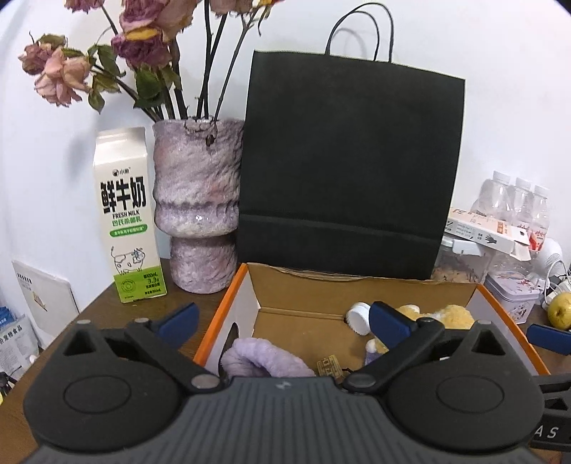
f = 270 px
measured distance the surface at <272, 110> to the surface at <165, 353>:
10 in
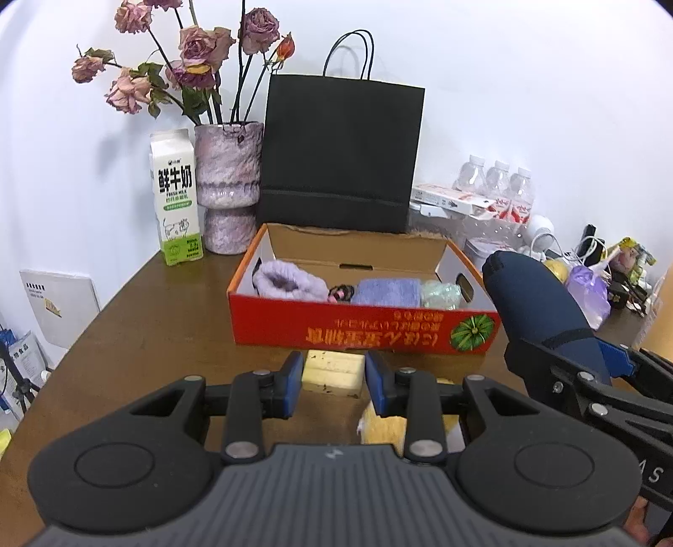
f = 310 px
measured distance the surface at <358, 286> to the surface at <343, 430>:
10 in
